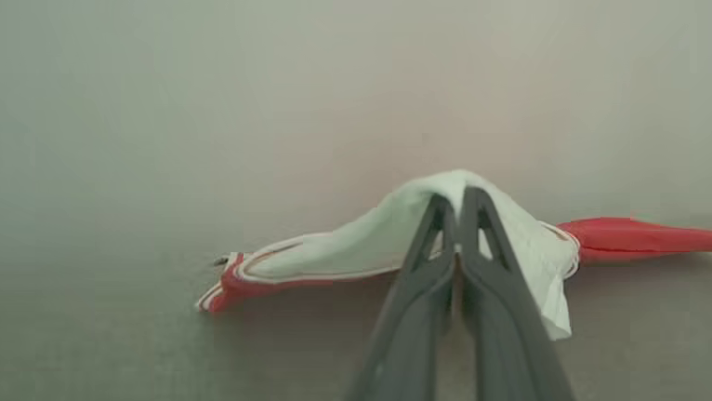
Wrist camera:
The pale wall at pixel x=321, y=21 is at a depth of 35.6 cm.
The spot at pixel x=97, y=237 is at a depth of 39.0 cm.
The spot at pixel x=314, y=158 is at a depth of 41.8 cm.
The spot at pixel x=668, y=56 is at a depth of 49.2 cm.
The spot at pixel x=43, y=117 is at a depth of 32.9 cm.
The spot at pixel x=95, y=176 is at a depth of 36.2 cm.
